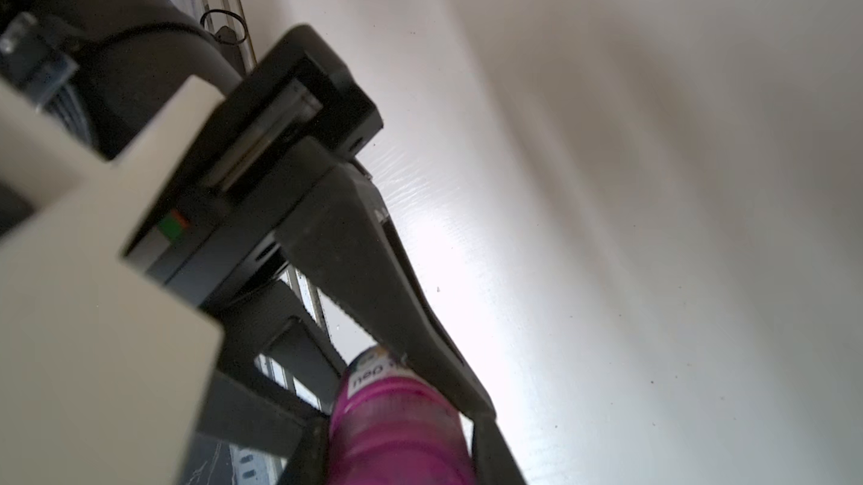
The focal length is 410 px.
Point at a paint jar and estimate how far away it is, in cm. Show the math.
Pixel: (402, 479)
Endpoints: (329, 450), (471, 462)
Size in the image = sqrt((471 - 329)**2 + (462 - 450)**2) = 143 px
Actual size ~ 3.0 cm
Depth = focal length * actual size / size in the image = 410 * 3.0 / 143 = 8.6 cm
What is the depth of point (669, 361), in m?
0.196
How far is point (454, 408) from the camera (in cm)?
10.2
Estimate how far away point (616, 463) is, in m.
0.203
